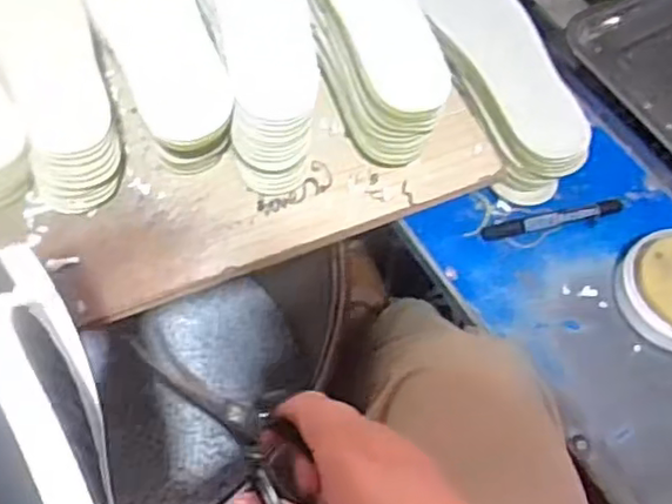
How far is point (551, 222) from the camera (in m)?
0.683
